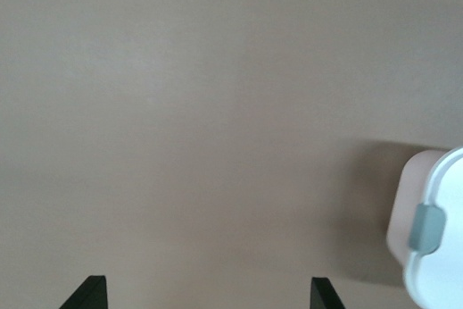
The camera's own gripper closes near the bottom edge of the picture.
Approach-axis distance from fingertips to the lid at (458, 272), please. About 28.9 cm.
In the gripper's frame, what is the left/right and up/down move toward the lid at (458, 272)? Right: 31.6 cm, then down: 10.9 cm.
